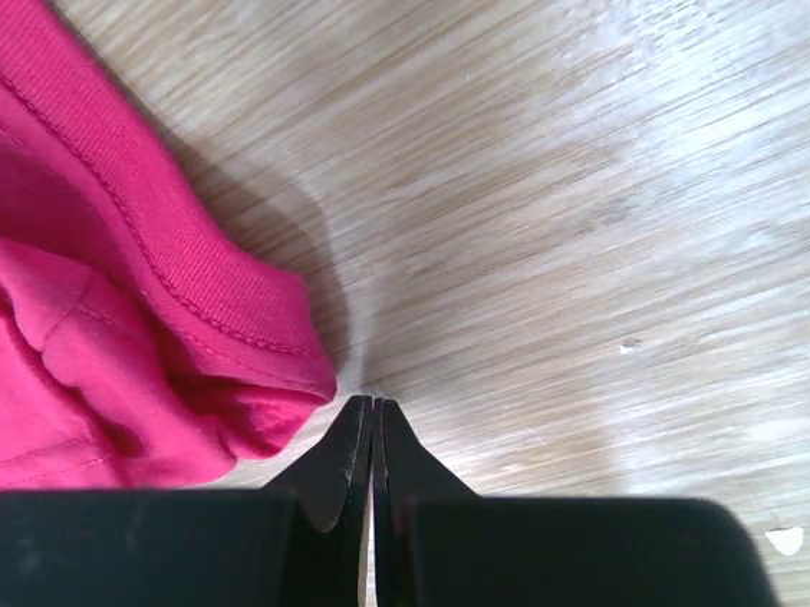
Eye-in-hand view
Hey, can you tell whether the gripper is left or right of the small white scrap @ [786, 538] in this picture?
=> left
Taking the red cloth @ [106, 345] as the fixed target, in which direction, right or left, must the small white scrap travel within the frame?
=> left
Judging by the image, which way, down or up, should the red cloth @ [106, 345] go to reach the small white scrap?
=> down
